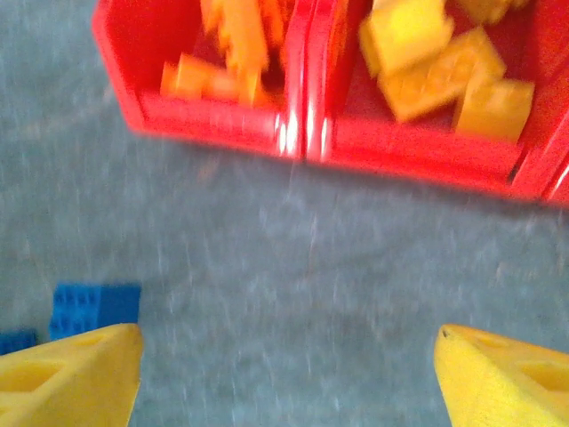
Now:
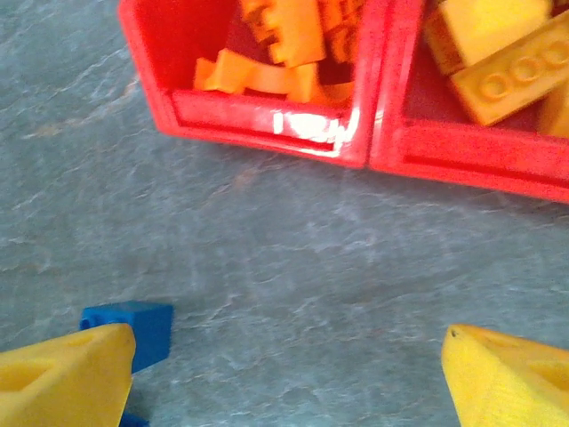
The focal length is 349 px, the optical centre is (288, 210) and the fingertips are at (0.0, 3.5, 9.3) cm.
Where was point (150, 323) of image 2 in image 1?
[120, 302]
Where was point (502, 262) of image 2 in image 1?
[423, 241]
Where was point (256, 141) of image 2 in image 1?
[214, 138]
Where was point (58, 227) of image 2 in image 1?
[38, 215]
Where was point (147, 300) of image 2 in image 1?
[118, 281]
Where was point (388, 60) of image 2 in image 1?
[311, 70]
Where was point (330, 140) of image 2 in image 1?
[273, 138]
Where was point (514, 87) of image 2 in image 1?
[429, 91]
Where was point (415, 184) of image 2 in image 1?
[351, 174]
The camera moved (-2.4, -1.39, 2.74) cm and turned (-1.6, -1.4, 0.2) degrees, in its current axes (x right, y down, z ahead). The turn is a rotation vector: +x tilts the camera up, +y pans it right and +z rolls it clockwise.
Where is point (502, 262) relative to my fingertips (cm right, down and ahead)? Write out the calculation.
In image 1: (423, 241)
Lens distortion: small
With the camera's turn undone = (423, 241) rotated by (1.6, 1.4, -0.2) degrees = (433, 231)
Shift in x = 433 - 502 = -69 px
Pixels from centre = 433 - 288 = 145 px
Depth = (focal length * move right - pixels from centre * move ahead) / shift = (349 * (-2.4) - 145 * 2.74) / (-69) = (-837.6 - 397.3) / (-69) = -1234.9 / (-69) = 17.9 cm
Right of the camera: about 11.1 cm
Down from the camera: about 2.7 cm
Offset = (right, down, depth) - fingertips = (11.1, 2.7, 17.9) - (0.0, 3.5, 9.3) = (11.1, -0.8, 8.6) cm
Would closing now pinch that exact spot? no
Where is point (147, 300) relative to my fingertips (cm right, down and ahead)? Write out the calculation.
In image 1: (118, 281)
Lens distortion: small
With the camera's turn undone = (118, 281) rotated by (1.6, 1.4, -0.2) degrees = (130, 271)
Shift in y = 271 - 300 = -29 px
Pixels from centre = 271 - 210 = 61 px
Depth = (focal length * move down - pixels from centre * move ahead) / shift = (349 * (-1.39) - 61 * 2.74) / (-29) = (-485.11 - 167.14) / (-29) = -652.25 / (-29) = 22.5 cm
Right of the camera = (x - centre x) * depth / focal length = (147 - 288) * 22.5 / 349 = -9.1 cm
Down from the camera = (y - centre y) * depth / focal length = (300 - 210) * 22.5 / 349 = 5.8 cm
Offset = (right, down, depth) - fingertips = (-9.1, 5.8, 22.5) - (0.0, 3.5, 9.3) = (-9.1, 2.3, 13.2) cm
Would closing now pinch that exact spot? no
